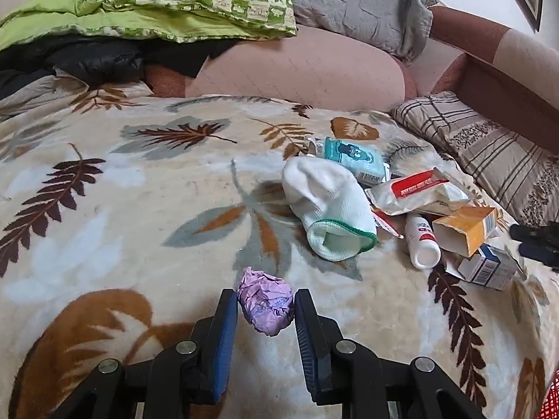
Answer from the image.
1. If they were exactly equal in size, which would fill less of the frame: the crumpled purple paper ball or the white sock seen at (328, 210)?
The white sock.
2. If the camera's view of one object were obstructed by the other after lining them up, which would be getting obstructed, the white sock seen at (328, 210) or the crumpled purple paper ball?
The white sock.
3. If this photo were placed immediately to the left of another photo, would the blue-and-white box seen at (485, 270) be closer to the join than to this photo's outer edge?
Yes.
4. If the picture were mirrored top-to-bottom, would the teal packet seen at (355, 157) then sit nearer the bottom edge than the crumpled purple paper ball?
Yes.
